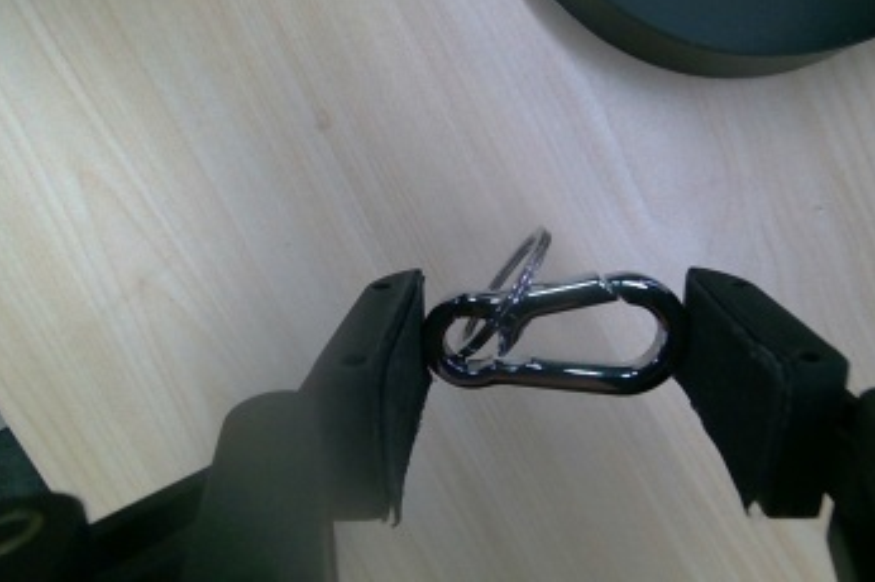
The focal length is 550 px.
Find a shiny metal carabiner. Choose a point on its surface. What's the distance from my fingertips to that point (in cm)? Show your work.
Where the fingertips would meet: at (548, 310), depth ≈ 11.2 cm
Shiny metal carabiner: at (471, 373), depth ≈ 9.7 cm
Ahead = object depth − fingertip depth = 9.7 − 11.2 = -1.5 cm
Right of the fingertips ≈ -1.5 cm
Down from the fingertips ≈ 1.0 cm
Total distance = √(ahead² + right² + down²) = √((-1.5)² + (-1.5)² + 1.0²) = 2.3 cm
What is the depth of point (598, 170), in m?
0.176
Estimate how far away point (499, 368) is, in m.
0.097
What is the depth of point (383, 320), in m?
0.082
